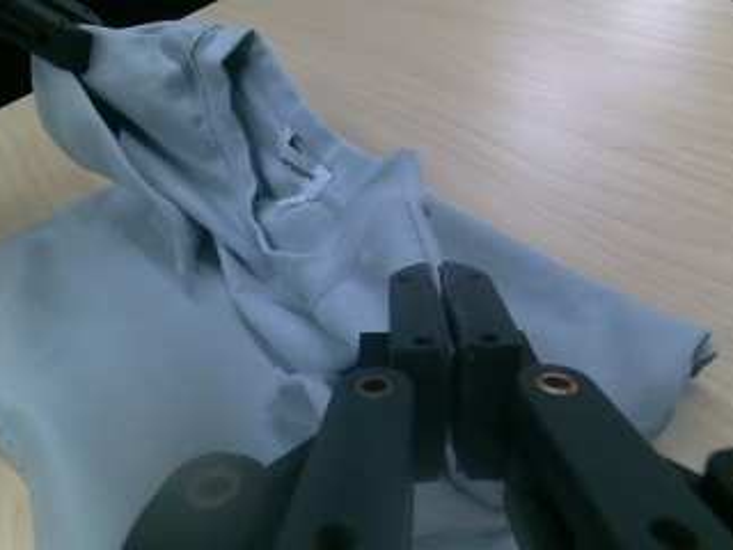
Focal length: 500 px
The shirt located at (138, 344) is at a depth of 10.0 in.
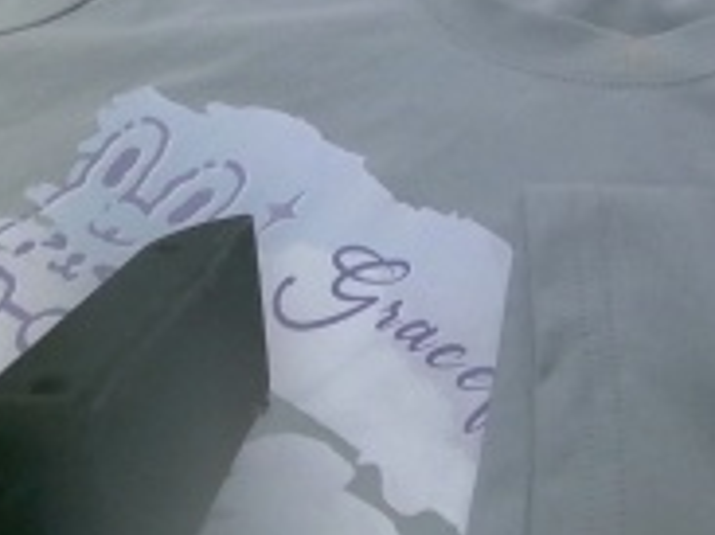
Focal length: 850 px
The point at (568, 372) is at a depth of 7.0 in.
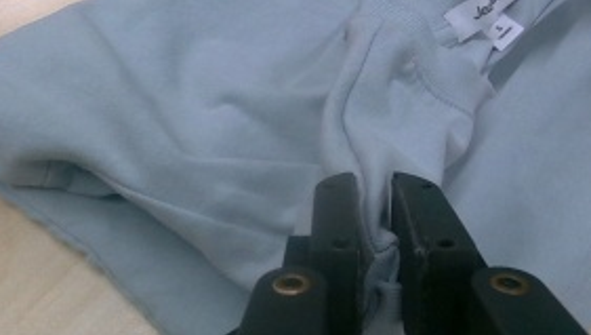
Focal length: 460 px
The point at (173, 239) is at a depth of 6.3 in.
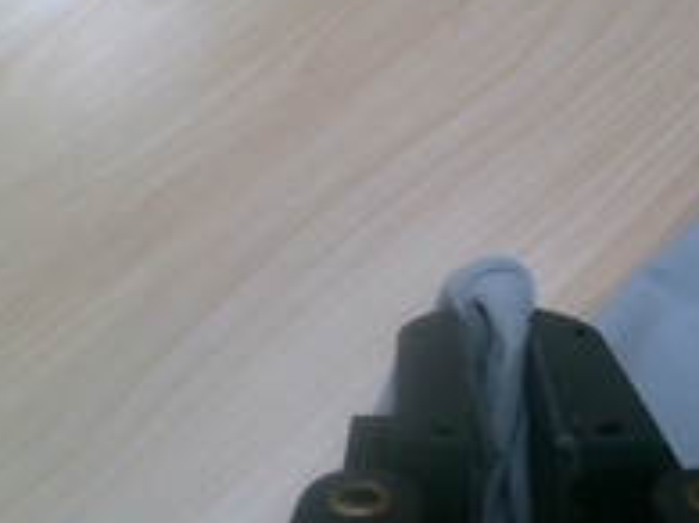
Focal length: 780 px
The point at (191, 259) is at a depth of 10.6 in.
